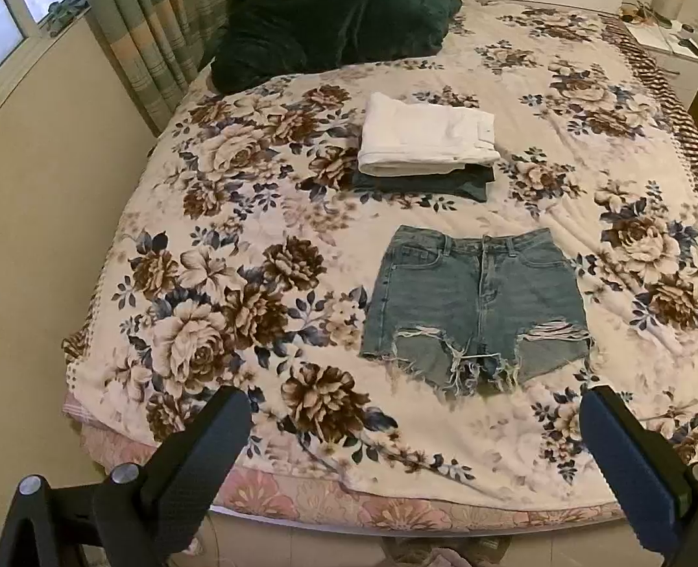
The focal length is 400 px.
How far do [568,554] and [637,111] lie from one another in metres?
1.46

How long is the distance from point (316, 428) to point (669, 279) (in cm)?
85.6

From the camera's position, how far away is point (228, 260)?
3.065 ft

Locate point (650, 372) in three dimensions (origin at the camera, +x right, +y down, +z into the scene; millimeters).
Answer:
(616, 195, 634)

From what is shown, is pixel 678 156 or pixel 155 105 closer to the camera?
pixel 678 156

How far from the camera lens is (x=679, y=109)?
0.93 metres

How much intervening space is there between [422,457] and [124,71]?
5.248 ft

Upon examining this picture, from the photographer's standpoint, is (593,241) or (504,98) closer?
(593,241)

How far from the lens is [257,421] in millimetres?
757

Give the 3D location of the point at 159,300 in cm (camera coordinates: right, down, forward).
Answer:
(-47.8, 4.4, 91.8)

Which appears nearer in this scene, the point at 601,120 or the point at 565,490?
the point at 565,490

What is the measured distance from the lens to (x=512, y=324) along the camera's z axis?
2.405 ft

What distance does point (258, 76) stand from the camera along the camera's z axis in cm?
125.1

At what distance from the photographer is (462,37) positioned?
1257 millimetres

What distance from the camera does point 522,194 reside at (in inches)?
34.29

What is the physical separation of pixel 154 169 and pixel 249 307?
65.7cm

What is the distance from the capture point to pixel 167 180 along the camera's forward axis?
1114 millimetres

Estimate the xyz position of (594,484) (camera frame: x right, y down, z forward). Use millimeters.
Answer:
(464, 409, 598)

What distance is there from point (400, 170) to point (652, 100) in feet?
3.27

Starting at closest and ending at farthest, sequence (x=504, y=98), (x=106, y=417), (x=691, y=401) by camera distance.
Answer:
(x=691, y=401) < (x=106, y=417) < (x=504, y=98)

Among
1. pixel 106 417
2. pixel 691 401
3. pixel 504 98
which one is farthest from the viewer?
pixel 504 98

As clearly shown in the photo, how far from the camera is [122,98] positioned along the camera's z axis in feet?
4.17

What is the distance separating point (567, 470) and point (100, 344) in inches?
43.98
